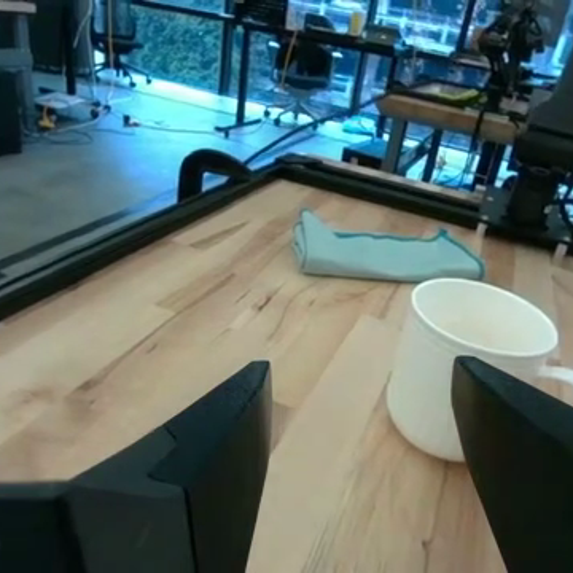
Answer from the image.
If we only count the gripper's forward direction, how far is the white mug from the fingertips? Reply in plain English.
The remaining forward travel before the fingers are even with the white mug is 0.21 m.
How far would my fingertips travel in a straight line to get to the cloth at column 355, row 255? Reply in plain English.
From the end effector fingertips to the cloth at column 355, row 255 it is 0.44 m.
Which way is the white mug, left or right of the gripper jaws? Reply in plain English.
Relative to the end effector, the white mug falls on the right.
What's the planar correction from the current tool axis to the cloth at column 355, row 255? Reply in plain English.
Aligning the claw with the cloth at column 355, row 255 in the gripper frame takes 0.03 m right and 0.09 m down.
